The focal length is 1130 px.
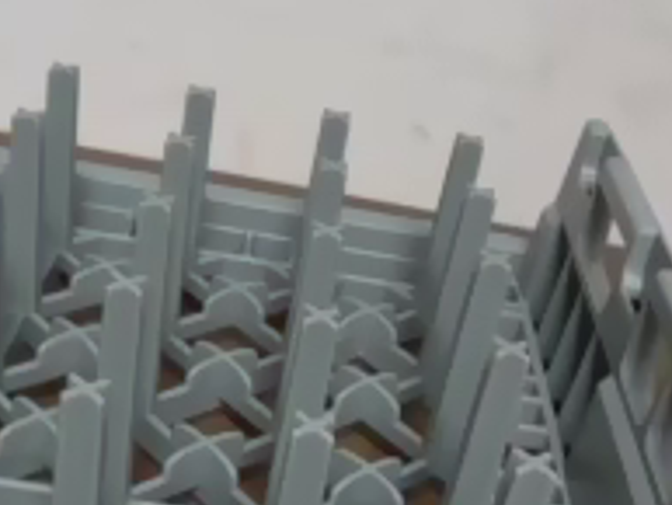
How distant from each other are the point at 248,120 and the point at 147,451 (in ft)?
0.88

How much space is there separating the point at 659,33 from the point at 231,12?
0.21 metres

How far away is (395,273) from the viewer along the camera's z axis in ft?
1.67

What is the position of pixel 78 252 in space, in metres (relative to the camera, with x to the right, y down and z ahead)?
(-0.109, 0.001, 0.477)

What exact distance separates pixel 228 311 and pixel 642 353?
0.534ft

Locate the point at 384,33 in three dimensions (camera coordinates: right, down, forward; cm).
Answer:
(2.4, -10.7, 58.1)

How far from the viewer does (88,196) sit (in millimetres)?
498

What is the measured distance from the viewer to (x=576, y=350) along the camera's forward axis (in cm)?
41.3

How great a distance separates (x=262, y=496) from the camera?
0.36 metres

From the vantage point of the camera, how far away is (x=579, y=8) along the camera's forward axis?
574mm

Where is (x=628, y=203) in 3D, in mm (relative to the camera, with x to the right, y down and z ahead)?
(102, -16, 404)

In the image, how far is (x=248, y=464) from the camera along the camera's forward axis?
374 millimetres

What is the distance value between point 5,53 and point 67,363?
256 mm

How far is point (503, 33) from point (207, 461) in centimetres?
31.1

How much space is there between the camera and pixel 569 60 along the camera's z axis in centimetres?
58.4

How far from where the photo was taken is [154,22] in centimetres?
58.2

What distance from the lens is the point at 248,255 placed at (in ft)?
1.64
